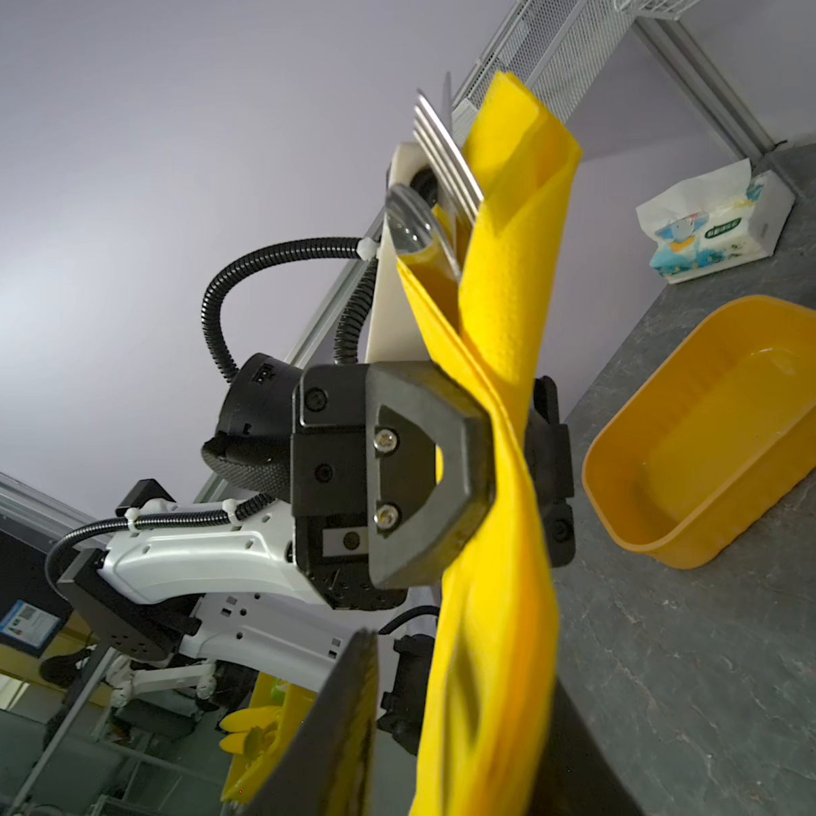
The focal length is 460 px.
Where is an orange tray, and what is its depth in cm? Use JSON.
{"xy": [757, 395], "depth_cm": 45.2}
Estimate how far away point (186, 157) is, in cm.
58.8
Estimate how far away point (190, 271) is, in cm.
62.3
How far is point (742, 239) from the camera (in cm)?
53.2
